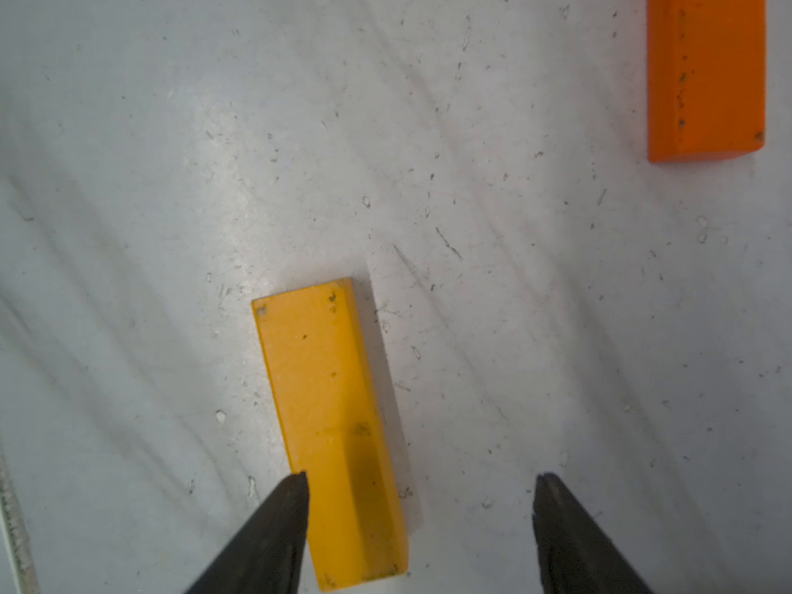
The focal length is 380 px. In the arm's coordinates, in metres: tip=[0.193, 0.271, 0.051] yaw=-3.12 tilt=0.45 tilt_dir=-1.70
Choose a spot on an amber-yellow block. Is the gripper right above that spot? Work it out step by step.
Amber-yellow block: pixel (330, 427)
Going straight down, the gripper lands at: (414, 430)
Error right in the image ≈ -0.027 m
Error up in the image ≈ 0.008 m
Image right, in the arm's axes = (cos(yaw), sin(yaw)) = (cos(-3.12), sin(-3.12)) = (-1.000, -0.022)
Image up, in the arm's axes = (-sin(yaw), cos(yaw)) = (0.022, -1.000)
Move = error right · image right + error up · image up = -0.027 · (-1.000, -0.022) + 0.008 · (0.022, -1.000) = (0.027, -0.007) m
Goal = tip + move = (0.193, 0.271) + (0.027, -0.007) = (0.220, 0.264) m
Length of the move = √(0.027² + (-0.007)²) = 0.028 m
Lined up (within 0.02 m)? 0.028 ≥ 0.02, so no
